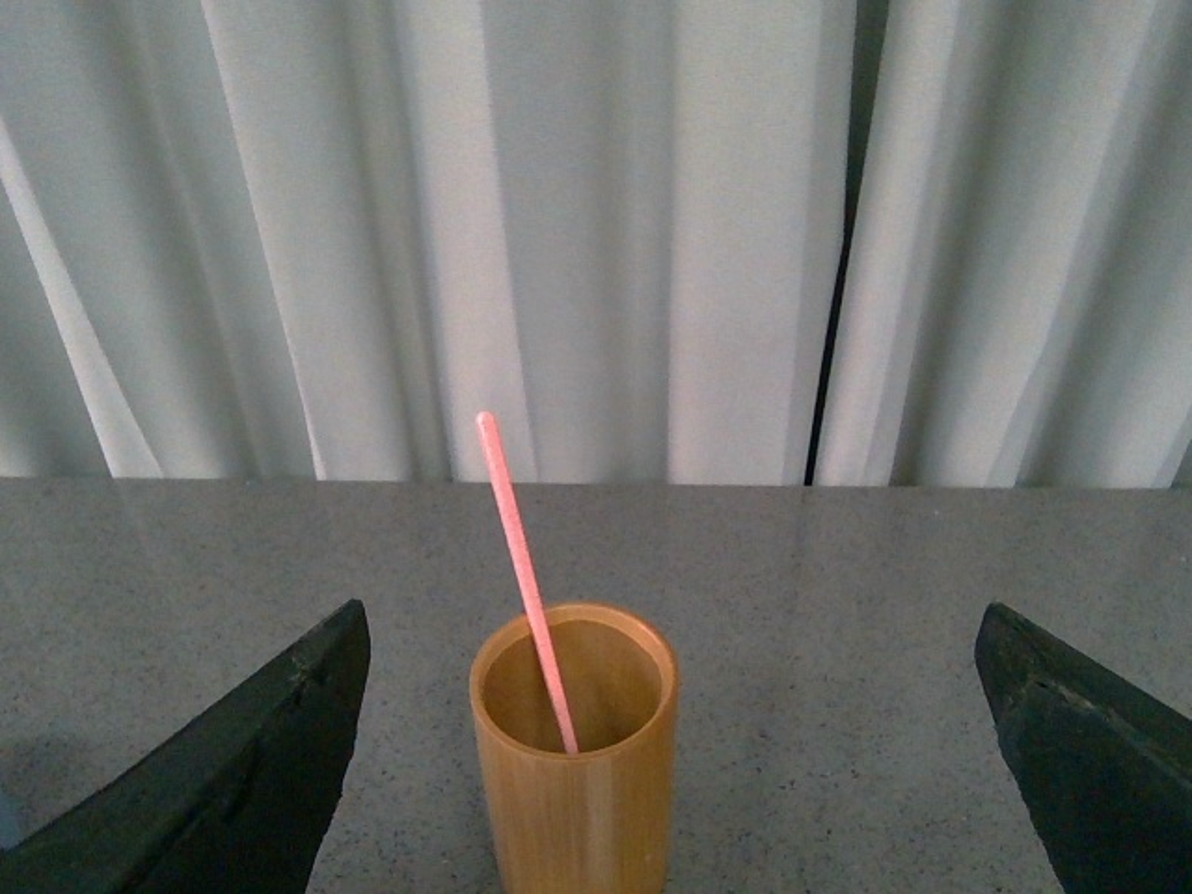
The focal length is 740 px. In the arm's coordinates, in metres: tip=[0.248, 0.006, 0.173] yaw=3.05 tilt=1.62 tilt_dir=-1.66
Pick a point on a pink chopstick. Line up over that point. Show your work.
Pink chopstick: at (490, 436)
Where the gripper would land: below the picture
Error right in the picture ≈ -0.054 m
Error up in the picture ≈ 0.197 m
Picture right, in the arm's axes = (cos(yaw), sin(yaw)) = (cos(3.05), sin(3.05)) = (-0.996, 0.091)
Picture up, in the arm's axes = (-sin(yaw), cos(yaw)) = (-0.091, -0.996)
Move = error right × picture right + error up × picture up = -0.054 × (-0.996, 0.091) + 0.197 × (-0.091, -0.996) = (0.036, -0.201) m
Goal = tip + move = (0.248, 0.006) + (0.036, -0.201) = (0.284, -0.195) m
Length of the move = √(0.036² + (-0.201)²) = 0.204 m
Lined up to begin with (within 0.02 m)? 0.204 ≥ 0.02, so no
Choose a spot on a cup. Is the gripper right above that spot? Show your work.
Cup: at (582, 820)
Where the gripper would land: below the picture
Error right in the picture ≈ -0.018 m
Error up in the picture ≈ 0.102 m
Picture right, in the arm's axes = (cos(yaw), sin(yaw)) = (cos(3.05), sin(3.05)) = (-0.996, 0.091)
Picture up, in the arm's axes = (-sin(yaw), cos(yaw)) = (-0.091, -0.996)
Move = error right × picture right + error up × picture up = -0.018 × (-0.996, 0.091) + 0.102 × (-0.091, -0.996) = (0.009, -0.103) m
Goal = tip + move = (0.248, 0.006) + (0.009, -0.103) = (0.257, -0.097) m
Length of the move = √(0.009² + (-0.103)²) = 0.103 m
Lined up (within 0.02 m)? 0.103 ≥ 0.02, so no
